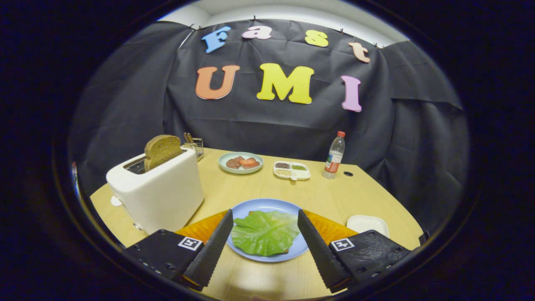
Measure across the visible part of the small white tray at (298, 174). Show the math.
Actual size ~ 16.0 cm
Edge pixels: (273, 169), (310, 173)
Size in pixels = sqrt((310 - 273)**2 + (173 - 169)**2) = 37 px
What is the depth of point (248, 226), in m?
0.226
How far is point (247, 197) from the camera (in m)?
0.378
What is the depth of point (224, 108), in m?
0.789
